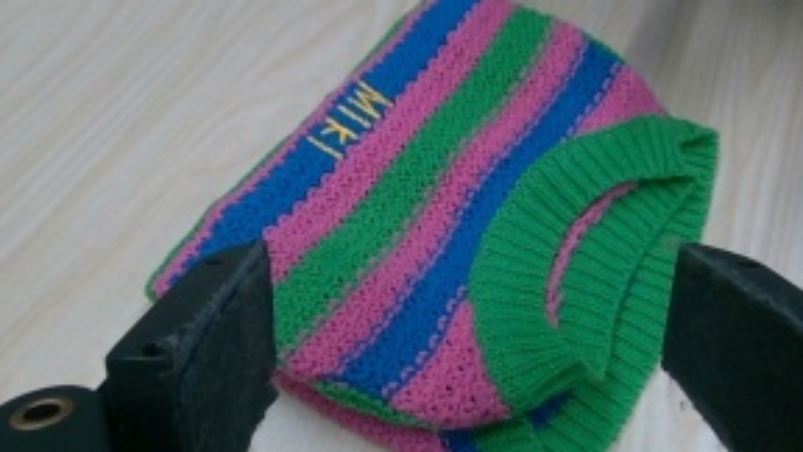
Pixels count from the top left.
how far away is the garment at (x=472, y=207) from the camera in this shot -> I'd estimate 19.6 cm.
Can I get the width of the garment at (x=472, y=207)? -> I'd estimate 13.3 cm.
